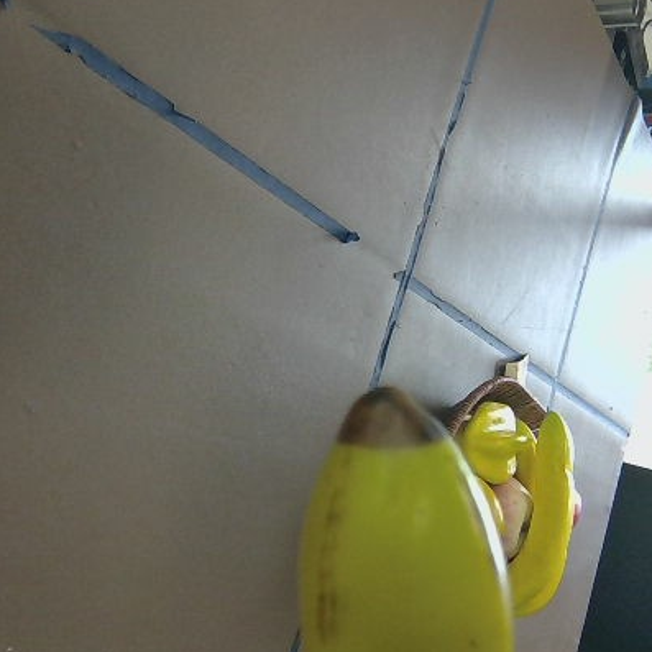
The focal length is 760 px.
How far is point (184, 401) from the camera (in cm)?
43.9
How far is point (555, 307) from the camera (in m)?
0.894
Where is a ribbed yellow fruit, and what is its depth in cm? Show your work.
Location: (404, 573)
Endpoints: (303, 538), (498, 538)
Size in pixels = 498 - 303 = 195 px
Physical size: about 3.4 cm
Distance from the camera = focal length * physical size / size in pixels = 760 * 3.4 / 195 = 13.3 cm
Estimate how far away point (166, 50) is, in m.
0.393
